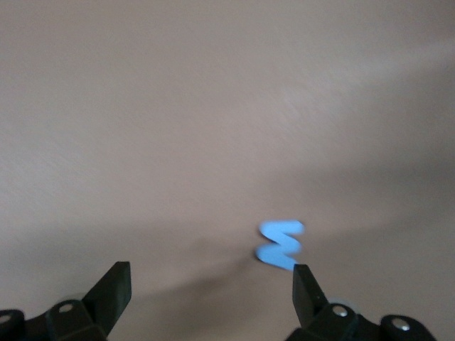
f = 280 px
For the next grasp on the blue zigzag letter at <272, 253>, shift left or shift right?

Right

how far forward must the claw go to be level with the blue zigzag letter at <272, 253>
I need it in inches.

1.8 inches

